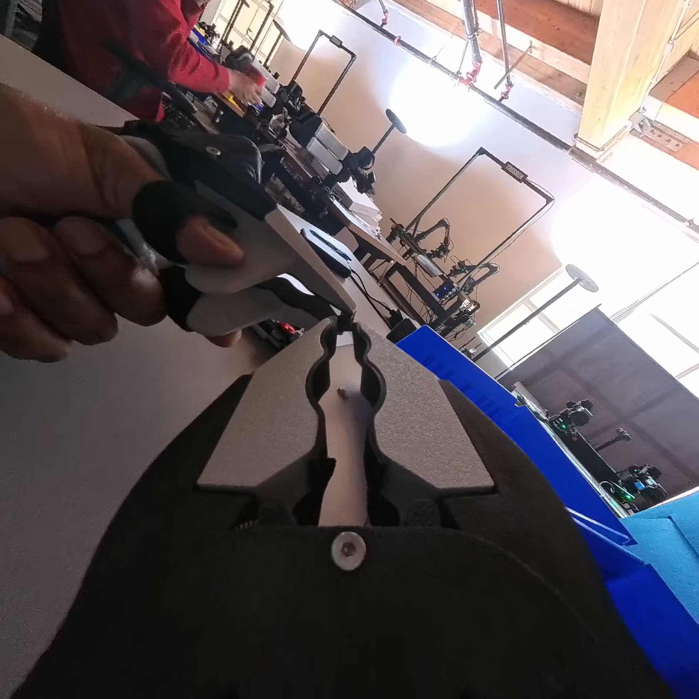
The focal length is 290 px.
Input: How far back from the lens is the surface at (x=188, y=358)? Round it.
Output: Along the camera's viewing axis, the surface at (x=188, y=358) is 8 inches out.
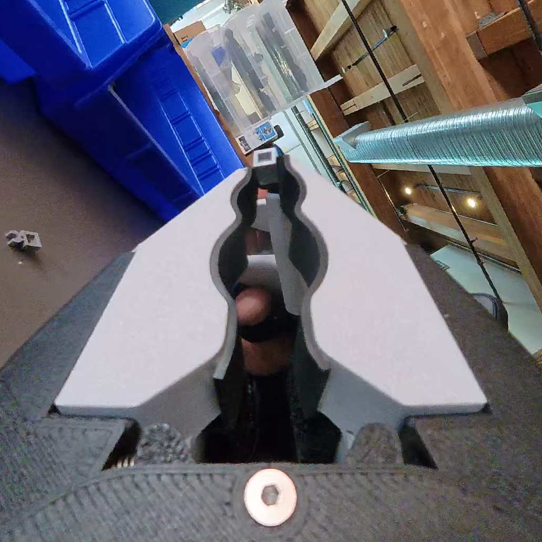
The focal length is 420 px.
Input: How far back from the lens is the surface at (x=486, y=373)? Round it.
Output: Along the camera's viewing axis, the surface at (x=486, y=373) is 3 inches out.
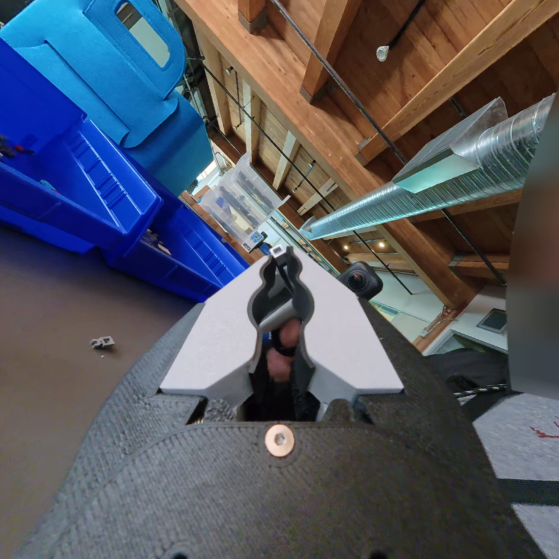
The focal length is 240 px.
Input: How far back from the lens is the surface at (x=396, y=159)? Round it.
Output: Along the camera's viewing axis, the surface at (x=396, y=159) is 140 inches out.
